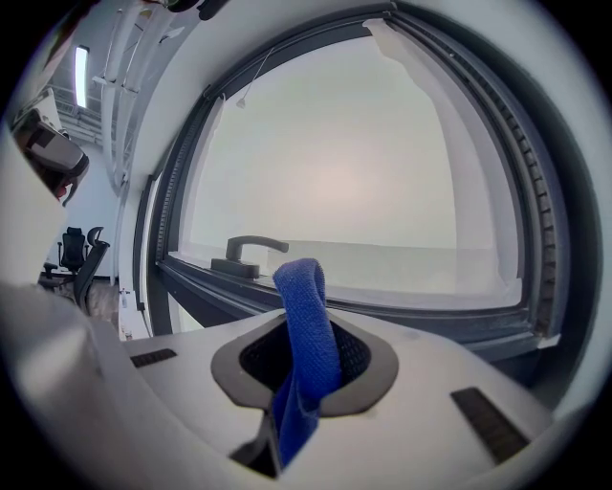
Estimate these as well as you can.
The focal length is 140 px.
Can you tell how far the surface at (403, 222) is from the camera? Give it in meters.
0.147 meters

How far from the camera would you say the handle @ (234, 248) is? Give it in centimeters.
22.9 centimeters

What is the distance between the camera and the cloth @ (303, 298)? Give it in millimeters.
78 millimeters

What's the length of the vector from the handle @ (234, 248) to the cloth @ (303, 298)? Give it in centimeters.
19.5 centimeters

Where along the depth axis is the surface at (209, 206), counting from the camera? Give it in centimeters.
34.9 centimeters

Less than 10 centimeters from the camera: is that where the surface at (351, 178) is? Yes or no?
no

